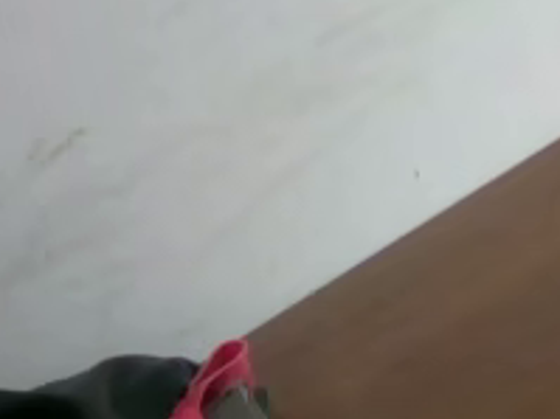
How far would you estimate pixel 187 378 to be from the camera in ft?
1.660

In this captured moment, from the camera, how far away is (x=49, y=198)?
614 mm

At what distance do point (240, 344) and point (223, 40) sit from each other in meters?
0.195

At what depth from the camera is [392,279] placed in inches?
23.62

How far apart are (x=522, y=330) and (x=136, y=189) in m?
0.274

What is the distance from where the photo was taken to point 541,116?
63.7cm

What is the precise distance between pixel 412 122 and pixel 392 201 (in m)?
0.057

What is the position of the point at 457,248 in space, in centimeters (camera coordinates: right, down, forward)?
(11.4, 2.5, 58.3)

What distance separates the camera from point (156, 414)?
1.573 ft

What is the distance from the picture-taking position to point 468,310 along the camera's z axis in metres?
0.510

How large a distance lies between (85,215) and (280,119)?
0.444 feet

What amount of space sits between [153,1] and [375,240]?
210 millimetres

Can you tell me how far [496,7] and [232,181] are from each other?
0.212m

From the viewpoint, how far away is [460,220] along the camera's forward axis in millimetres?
619

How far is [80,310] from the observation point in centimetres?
63.6

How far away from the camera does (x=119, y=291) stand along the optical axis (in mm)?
635

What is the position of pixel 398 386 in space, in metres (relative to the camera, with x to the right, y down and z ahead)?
(0.063, 0.095, 0.484)

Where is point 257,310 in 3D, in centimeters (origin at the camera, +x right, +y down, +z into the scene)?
(-1.3, 7.0, 65.0)
